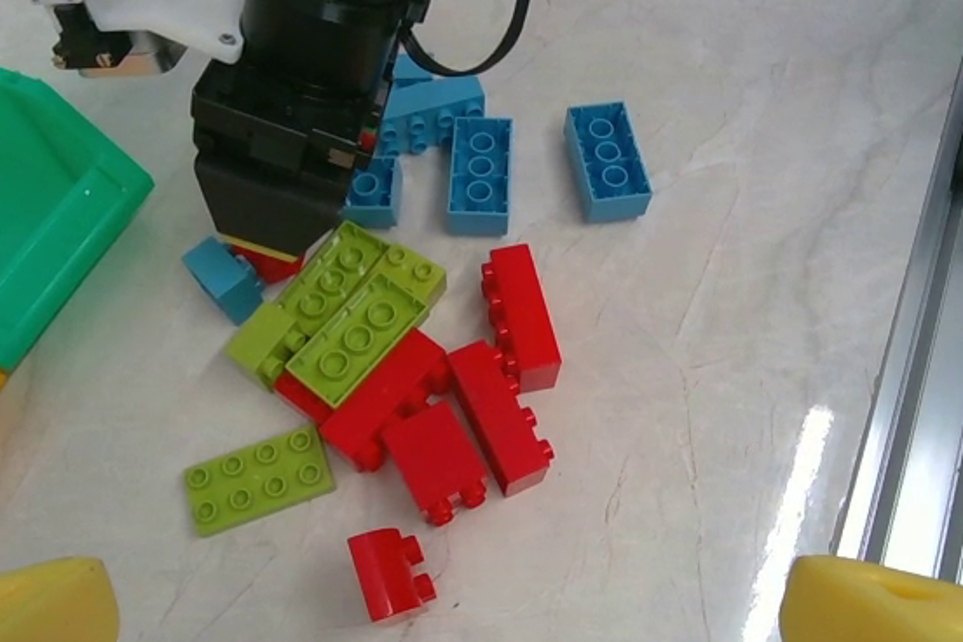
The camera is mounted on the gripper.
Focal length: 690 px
the flat green plate width across (m):
0.033
the flat green plate actual length (m):
0.064
larger camera distance the lone small red lego or the flat green plate:
flat green plate
